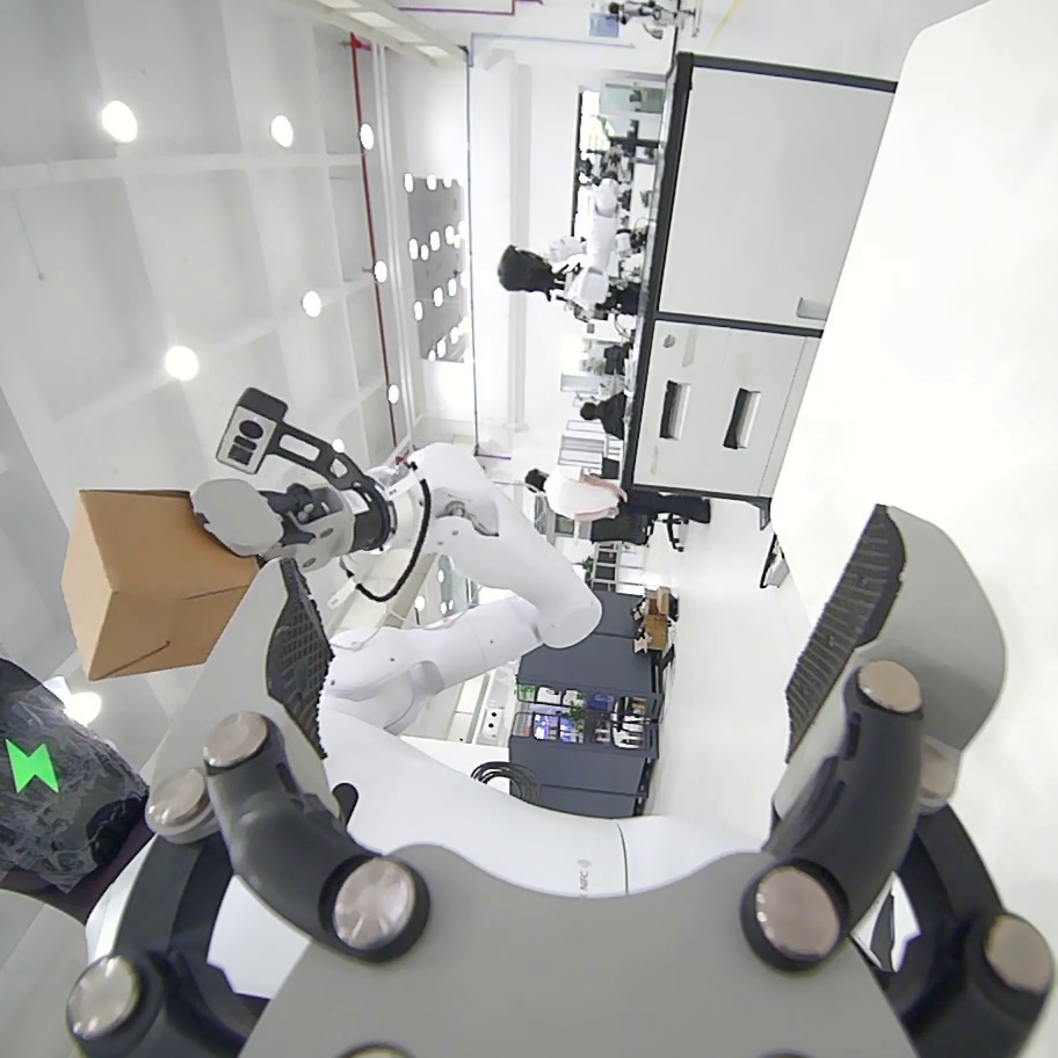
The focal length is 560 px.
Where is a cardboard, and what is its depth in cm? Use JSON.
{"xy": [153, 588], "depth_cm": 29.9}
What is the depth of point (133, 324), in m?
3.266
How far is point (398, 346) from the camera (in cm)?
600.1
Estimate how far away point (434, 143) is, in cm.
560.5
